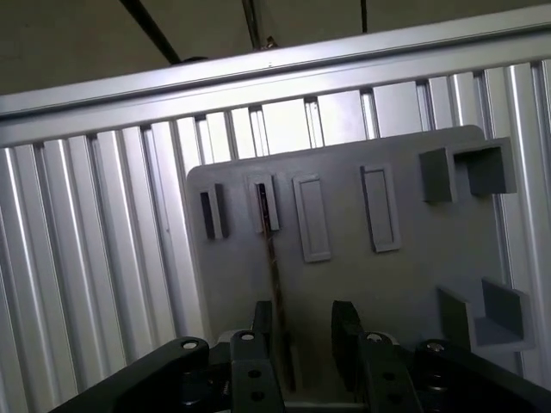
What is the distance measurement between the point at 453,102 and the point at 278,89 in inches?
4.85

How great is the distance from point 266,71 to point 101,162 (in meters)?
0.14

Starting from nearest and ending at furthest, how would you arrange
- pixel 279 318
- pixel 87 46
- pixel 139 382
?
pixel 139 382
pixel 279 318
pixel 87 46

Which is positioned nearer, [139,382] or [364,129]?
[139,382]

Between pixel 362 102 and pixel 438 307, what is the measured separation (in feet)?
0.50

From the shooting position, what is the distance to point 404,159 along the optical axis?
0.23 meters

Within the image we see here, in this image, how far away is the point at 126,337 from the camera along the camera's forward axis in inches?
9.81

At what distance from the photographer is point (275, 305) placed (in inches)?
9.23

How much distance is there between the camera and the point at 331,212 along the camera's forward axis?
0.23m

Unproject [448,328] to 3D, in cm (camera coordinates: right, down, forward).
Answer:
(11.6, 7.9, 22.7)

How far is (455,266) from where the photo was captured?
233 millimetres

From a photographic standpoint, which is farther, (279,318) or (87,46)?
(87,46)

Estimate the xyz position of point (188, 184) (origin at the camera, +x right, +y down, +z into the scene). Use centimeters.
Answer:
(-6.0, -1.7, 23.2)

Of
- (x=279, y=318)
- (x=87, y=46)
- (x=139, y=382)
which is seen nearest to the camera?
(x=139, y=382)

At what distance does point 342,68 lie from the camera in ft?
0.79

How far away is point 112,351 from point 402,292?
214mm

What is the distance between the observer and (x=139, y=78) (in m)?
0.24

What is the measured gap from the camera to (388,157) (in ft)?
0.75

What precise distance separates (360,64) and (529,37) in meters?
0.12

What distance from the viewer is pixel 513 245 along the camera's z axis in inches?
9.42

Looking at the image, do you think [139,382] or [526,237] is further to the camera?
[526,237]

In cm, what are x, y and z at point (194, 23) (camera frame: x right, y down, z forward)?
(-24.3, -55.5, 100.3)
